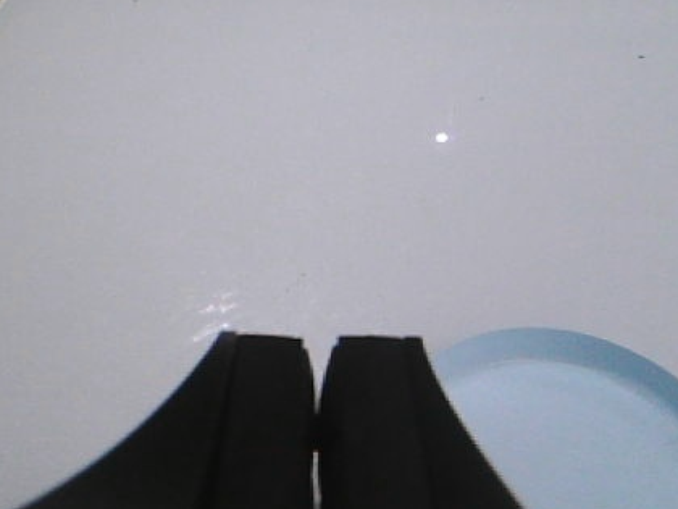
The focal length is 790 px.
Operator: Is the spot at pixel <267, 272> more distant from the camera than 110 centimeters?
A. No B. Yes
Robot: A
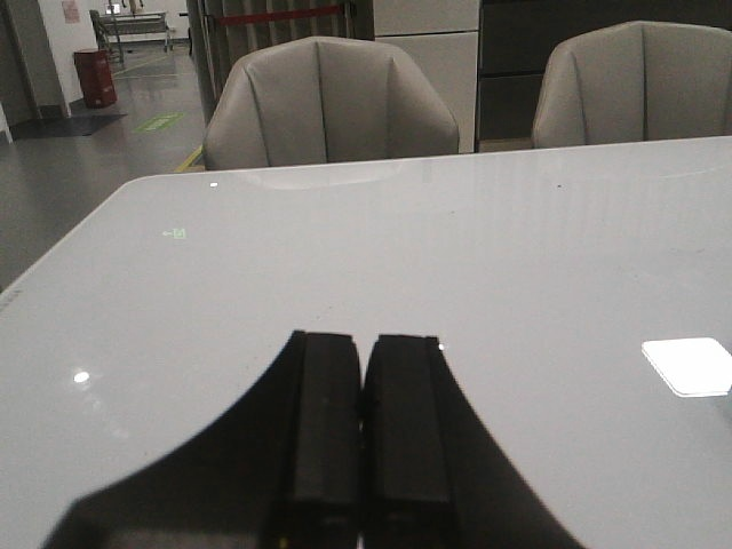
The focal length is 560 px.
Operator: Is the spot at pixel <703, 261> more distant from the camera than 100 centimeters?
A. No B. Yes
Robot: A
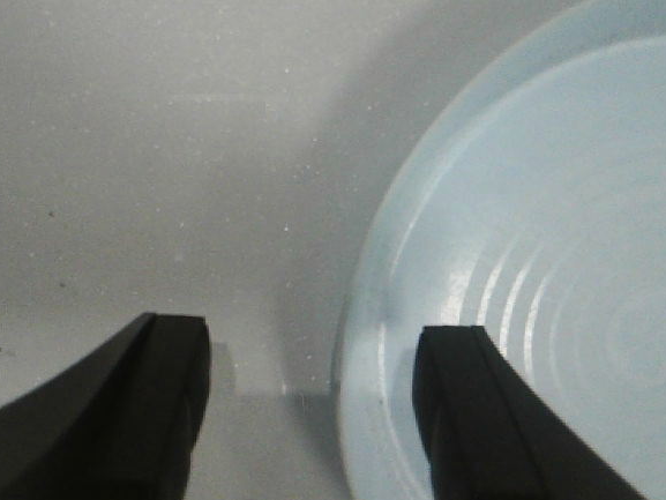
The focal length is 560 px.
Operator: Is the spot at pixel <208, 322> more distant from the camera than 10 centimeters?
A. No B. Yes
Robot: B
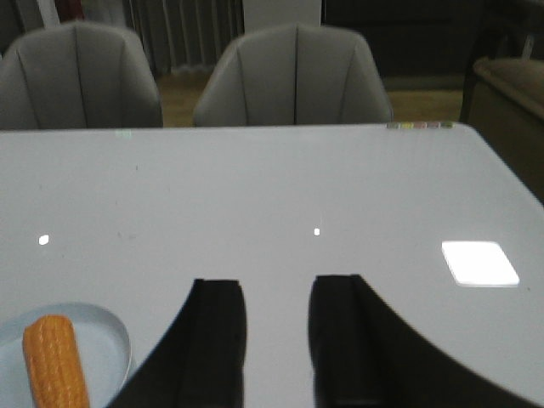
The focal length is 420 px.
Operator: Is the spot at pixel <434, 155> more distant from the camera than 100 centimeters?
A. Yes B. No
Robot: B
